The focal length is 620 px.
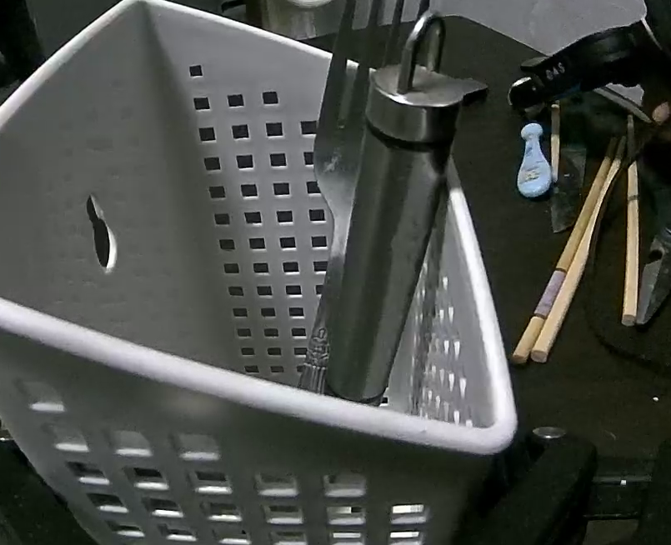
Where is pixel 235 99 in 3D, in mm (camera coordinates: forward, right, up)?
(179, -29, 51)

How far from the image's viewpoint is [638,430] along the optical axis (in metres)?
0.247

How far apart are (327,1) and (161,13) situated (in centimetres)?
69.0

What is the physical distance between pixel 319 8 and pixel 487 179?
22.50 inches

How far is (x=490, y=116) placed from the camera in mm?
475

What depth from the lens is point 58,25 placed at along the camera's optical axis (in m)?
1.071

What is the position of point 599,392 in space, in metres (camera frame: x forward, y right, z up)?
(0.265, 0.122, -0.055)

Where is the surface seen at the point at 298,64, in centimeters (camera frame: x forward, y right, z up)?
(17.1, -1.0, 5.9)

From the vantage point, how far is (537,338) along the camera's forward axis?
28.9 cm

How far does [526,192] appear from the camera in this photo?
0.385 m

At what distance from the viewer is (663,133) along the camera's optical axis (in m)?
0.361

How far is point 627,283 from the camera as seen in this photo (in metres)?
0.311

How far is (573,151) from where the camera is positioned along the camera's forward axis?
0.427 m

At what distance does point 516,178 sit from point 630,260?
0.108 metres

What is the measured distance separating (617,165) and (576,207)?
0.063 meters

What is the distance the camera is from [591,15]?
0.506 metres
